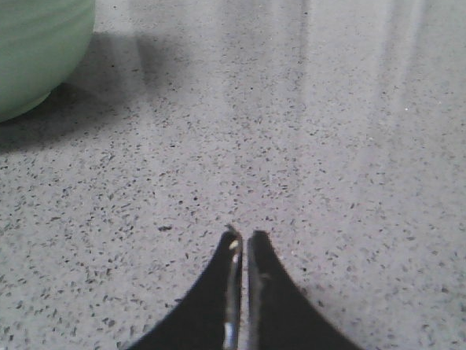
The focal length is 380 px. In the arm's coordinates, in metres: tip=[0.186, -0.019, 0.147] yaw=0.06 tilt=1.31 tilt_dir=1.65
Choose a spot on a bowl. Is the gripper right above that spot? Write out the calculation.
Bowl: at (40, 11)
Where the gripper would land: (254, 329)
Offset right in the image ≈ -0.103 m
Offset up in the image ≈ 0.137 m
Image right, in the arm's axes = (cos(yaw), sin(yaw)) = (cos(0.06), sin(0.06)) = (0.998, 0.060)
Image up, in the arm's axes = (-sin(yaw), cos(yaw)) = (-0.060, 0.998)
Move = offset right × image right + offset up × image up = -0.103 × (0.998, 0.060) + 0.137 × (-0.060, 0.998) = (-0.111, 0.131) m
Goal = tip + move = (0.186, -0.019) + (-0.111, 0.131) = (0.075, 0.112) m
Length of the move = √((-0.111)² + 0.131²) = 0.172 m
Lined up (within 0.02 m)? 0.172 ≥ 0.02, so no
